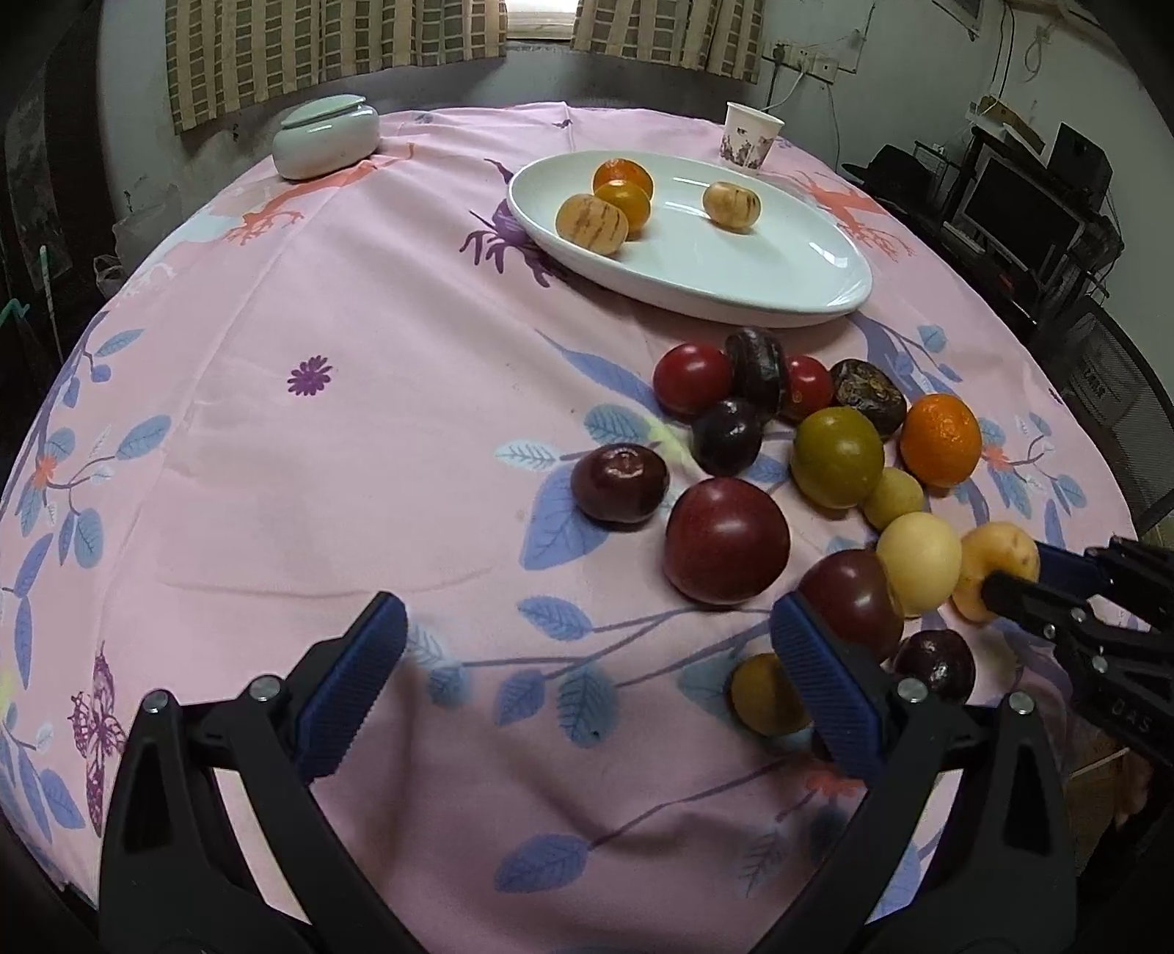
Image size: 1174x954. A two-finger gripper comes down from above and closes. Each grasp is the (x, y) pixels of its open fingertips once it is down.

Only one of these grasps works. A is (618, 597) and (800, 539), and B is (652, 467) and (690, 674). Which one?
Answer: A

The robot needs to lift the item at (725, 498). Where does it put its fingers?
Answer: [[592, 564], [817, 555]]

